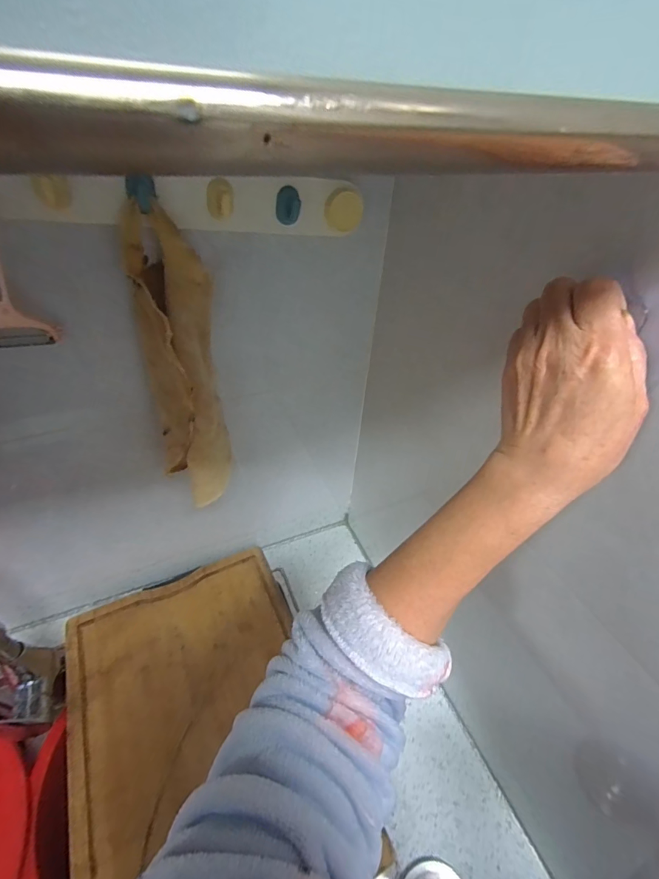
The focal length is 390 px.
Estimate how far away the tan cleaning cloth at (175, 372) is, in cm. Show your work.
Opposite edges: (153, 199), (216, 500)
Real span ≈ 31.8 cm
Apparent span = sqrt((216 - 153)^2 + (500 - 199)^2) = 308 px
Distance from the camera = focal length * real span / apparent span = 390 * 31.8 / 308 = 40.3 cm
